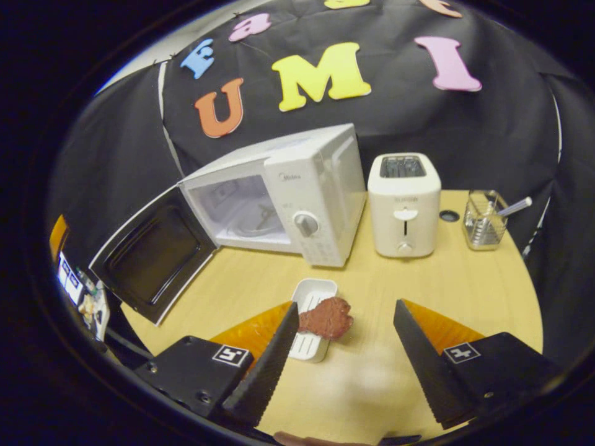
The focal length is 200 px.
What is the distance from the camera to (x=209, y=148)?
2.990ft

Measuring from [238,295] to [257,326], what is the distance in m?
0.33

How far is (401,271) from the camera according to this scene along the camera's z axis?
317mm

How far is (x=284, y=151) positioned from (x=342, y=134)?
0.14 metres

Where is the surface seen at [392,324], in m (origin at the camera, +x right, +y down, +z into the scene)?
(0.132, 0.174, 0.234)

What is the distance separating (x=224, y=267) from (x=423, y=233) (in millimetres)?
474

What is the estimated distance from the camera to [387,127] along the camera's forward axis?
0.54m

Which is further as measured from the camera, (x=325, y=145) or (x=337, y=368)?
(x=325, y=145)

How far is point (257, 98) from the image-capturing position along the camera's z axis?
65.7 cm

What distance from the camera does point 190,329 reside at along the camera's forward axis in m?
0.34

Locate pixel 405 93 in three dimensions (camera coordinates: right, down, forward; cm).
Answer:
(31.3, -48.4, 43.5)

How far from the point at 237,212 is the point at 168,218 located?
245 millimetres

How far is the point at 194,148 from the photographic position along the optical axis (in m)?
0.95

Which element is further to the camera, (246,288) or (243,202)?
(243,202)

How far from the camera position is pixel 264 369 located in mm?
65

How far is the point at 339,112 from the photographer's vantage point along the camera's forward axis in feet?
1.90

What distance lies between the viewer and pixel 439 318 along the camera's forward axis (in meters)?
0.09

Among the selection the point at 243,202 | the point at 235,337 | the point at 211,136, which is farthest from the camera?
the point at 211,136

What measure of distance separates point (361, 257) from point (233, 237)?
0.34 m

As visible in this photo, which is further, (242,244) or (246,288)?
(242,244)

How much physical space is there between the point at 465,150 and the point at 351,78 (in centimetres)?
48.4

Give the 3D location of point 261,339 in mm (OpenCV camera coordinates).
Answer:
(-24, 71, 90)

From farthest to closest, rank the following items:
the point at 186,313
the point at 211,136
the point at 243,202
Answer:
the point at 211,136 → the point at 243,202 → the point at 186,313
